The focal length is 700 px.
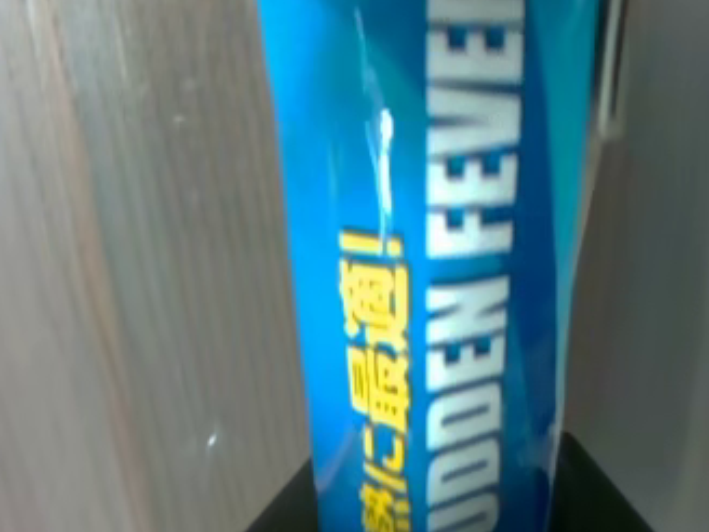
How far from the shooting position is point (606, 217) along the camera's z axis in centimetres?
16.8

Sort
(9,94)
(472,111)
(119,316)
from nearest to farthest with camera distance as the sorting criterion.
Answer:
(472,111), (9,94), (119,316)

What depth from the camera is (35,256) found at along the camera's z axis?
156 millimetres

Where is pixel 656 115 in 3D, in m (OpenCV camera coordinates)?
(0.072, -0.036, 0.159)

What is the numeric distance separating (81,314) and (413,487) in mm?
118

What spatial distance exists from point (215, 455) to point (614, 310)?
10.8 centimetres

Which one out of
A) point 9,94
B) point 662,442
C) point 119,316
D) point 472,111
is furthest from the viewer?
point 662,442

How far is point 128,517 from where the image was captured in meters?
0.185

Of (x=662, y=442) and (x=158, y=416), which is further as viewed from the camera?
(x=662, y=442)

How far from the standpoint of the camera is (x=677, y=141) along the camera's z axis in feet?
0.531

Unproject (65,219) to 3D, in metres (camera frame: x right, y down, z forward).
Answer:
(-0.059, -0.010, 0.154)

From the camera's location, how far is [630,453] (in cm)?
19.8

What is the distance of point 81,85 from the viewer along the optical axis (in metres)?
0.144

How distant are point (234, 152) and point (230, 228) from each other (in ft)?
0.056

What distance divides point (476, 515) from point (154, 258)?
11.1cm

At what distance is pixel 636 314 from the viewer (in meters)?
0.180

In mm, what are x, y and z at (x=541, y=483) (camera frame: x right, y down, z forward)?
(18, 21, 67)

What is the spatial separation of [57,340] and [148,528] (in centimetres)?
5.6

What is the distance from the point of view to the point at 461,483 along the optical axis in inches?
2.51

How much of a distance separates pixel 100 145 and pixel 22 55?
0.070 ft

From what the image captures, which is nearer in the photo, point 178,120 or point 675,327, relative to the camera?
point 178,120

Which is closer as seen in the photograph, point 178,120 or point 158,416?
point 178,120

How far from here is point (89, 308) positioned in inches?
6.38
